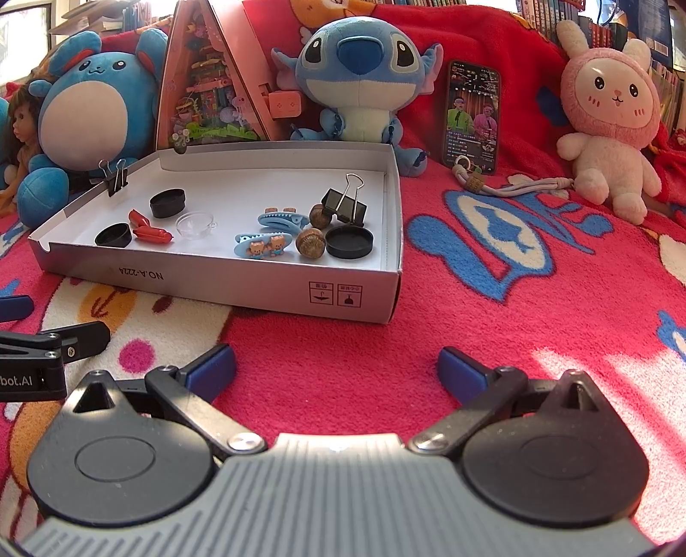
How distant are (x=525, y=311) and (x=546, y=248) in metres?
0.09

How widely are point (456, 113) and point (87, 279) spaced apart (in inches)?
17.60

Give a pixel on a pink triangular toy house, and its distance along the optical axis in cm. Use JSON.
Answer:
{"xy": [206, 82], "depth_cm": 31.5}

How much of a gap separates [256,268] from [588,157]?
0.44 m

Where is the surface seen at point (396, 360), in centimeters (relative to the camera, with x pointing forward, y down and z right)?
(15.2, 4.4, 2.9)

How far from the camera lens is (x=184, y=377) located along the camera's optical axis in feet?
0.30

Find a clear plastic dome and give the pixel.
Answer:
[195,225]

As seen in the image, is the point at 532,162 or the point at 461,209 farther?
the point at 532,162

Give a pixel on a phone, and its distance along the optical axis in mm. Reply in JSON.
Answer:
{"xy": [472, 116], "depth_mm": 366}

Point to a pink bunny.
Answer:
(609, 129)

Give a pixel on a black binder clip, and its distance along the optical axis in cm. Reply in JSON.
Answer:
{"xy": [345, 204], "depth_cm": 23.7}

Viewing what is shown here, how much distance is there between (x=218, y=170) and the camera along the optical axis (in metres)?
0.35

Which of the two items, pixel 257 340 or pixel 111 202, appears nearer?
pixel 257 340

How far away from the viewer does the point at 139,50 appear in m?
0.29

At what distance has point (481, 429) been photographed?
0.200 feet

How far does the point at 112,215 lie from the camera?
10.48 inches

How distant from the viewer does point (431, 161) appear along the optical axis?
0.39 metres

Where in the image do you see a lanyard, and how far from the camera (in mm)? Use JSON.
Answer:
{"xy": [510, 187], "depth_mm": 318}

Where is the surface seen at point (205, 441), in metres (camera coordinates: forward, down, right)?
(0.057, 0.036, -0.028)

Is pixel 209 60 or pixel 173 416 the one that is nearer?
pixel 173 416

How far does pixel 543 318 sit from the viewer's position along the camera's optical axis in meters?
0.17

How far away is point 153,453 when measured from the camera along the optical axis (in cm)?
4.6

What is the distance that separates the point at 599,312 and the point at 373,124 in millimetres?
286
